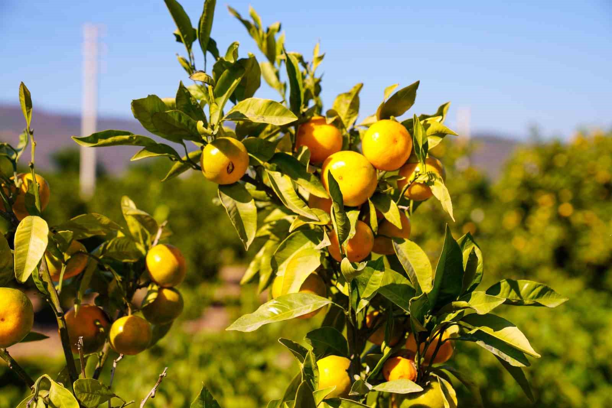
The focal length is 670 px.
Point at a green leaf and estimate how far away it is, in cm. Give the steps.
Position in the image: (280, 311)
Endpoints: (226, 329), (329, 299)
Apparent size = √((329 − 226)² + (329 − 299)²) = 107 px
Physical size ≈ 12.2 cm
Distance from the camera = focal length × physical size ÷ apparent size = 670 × 12.2 ÷ 107 = 76.4 cm
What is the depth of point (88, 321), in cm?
87.7
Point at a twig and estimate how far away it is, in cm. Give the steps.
Position in the image: (81, 355)
Endpoints: (79, 336), (84, 377)
Apparent size = √((84 − 79)² + (377 − 336)²) = 41 px
Physical size ≈ 4.6 cm
Distance from the camera = focal length × physical size ÷ apparent size = 670 × 4.6 ÷ 41 = 75.2 cm
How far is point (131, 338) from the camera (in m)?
0.854
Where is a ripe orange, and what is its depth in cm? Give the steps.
Position in the image: (350, 176)
Endpoints: (330, 156), (370, 196)
Apparent size = √((370 − 330)² + (196 − 156)²) = 57 px
Physical size ≈ 7.0 cm
Distance from the camera = focal length × physical size ÷ apparent size = 670 × 7.0 ÷ 57 = 82.3 cm
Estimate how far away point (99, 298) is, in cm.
94.9
